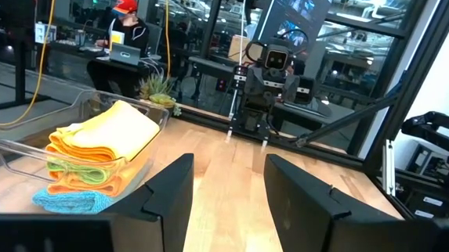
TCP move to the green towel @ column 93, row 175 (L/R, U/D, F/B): left by 15.8cm, then down by 12.0cm, then forward by 18.5cm
